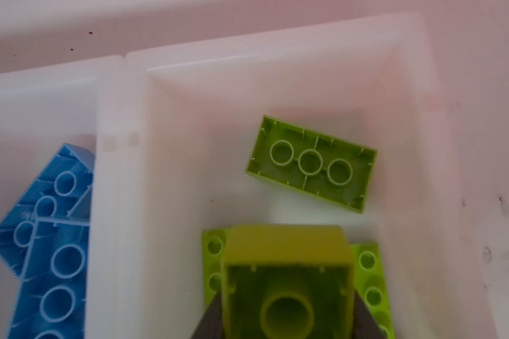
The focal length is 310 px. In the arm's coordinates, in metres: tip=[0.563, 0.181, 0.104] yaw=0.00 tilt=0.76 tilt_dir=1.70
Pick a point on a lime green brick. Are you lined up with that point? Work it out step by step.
Lime green brick: at (286, 270)
Spot straight below the gripper: (277, 305)
Offset right in the image ≈ 0.005 m
Offset up in the image ≈ 0.011 m
Image right, in the arm's axes = (cos(yaw), sin(yaw)) = (cos(0.00), sin(0.00)) = (1.000, 0.000)
Image up, in the arm's axes = (-sin(yaw), cos(yaw)) = (0.000, 1.000)
Move = offset right × image right + offset up × image up = 0.005 × (1.000, 0.000) + 0.011 × (0.000, 1.000) = (0.005, 0.011) m
Goal = tip + move = (0.563, 0.181) + (0.005, 0.011) = (0.568, 0.192) m
Distance to move = √(0.005² + 0.011²) = 0.012 m
Lined up (within 0.02 m)? 0.012 < 0.02, so yes
